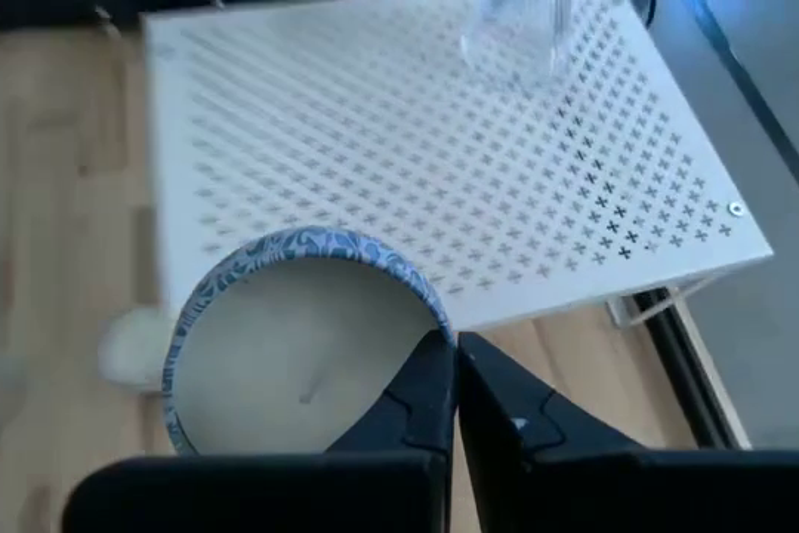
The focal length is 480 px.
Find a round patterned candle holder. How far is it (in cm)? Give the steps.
Location: (311, 311)
Edges: (173, 443), (392, 250)
Size in pixels = √((392 − 173)² + (443 − 250)²) = 292 px
Real size ≈ 6.4 cm
Depth = focal length × real size ÷ size in pixels = 480 × 6.4 ÷ 292 = 10.5 cm
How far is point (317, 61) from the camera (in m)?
0.288
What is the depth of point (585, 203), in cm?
26.5
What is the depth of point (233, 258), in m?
0.101
